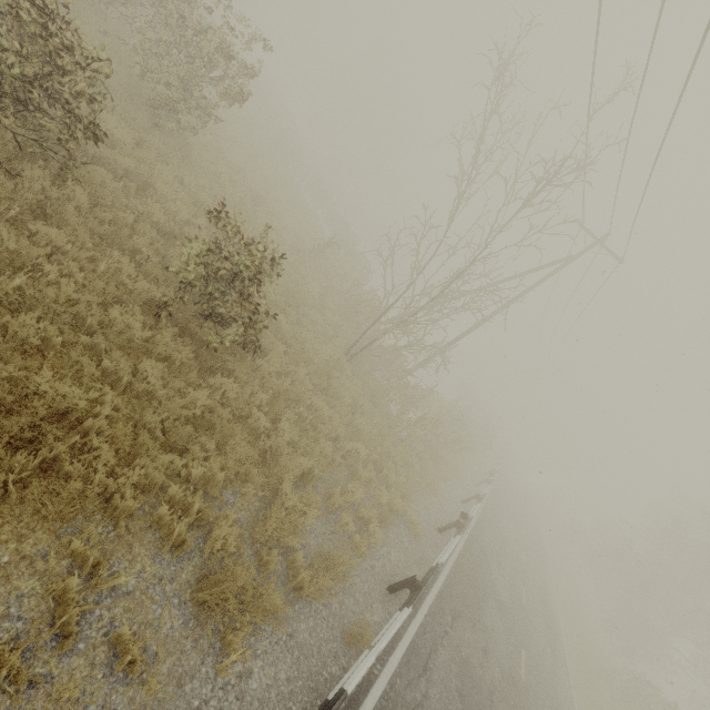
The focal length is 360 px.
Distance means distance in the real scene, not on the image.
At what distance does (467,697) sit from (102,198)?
42.5 feet

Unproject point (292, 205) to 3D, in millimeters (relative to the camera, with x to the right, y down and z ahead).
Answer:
(-3669, -8735, 20781)

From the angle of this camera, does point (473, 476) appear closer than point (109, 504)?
No

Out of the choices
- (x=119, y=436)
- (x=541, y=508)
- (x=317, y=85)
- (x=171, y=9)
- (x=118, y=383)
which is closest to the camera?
(x=119, y=436)

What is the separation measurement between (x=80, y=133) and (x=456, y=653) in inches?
507

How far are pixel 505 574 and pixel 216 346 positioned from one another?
51.1 feet

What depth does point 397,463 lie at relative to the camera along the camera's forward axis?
12.3 meters

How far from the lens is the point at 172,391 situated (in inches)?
226

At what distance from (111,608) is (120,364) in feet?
9.99

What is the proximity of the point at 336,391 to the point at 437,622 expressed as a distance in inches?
251

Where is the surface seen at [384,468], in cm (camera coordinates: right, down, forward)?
(88, 340, 1061)

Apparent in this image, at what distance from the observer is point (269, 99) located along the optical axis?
3500 centimetres

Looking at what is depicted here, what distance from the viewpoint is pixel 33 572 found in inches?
131

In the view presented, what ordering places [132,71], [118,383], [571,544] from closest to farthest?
1. [118,383]
2. [132,71]
3. [571,544]

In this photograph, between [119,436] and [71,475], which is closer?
[71,475]

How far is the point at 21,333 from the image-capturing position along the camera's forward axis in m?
4.33

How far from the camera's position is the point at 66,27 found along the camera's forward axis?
5.43 m

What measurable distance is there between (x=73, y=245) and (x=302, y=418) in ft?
18.7

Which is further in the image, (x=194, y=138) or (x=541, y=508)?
(x=541, y=508)

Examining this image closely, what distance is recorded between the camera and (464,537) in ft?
45.0

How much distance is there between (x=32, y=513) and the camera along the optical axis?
3.64 meters

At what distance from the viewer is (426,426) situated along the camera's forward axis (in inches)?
584

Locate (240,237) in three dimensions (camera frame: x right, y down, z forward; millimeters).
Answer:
(-2109, -2149, 6520)
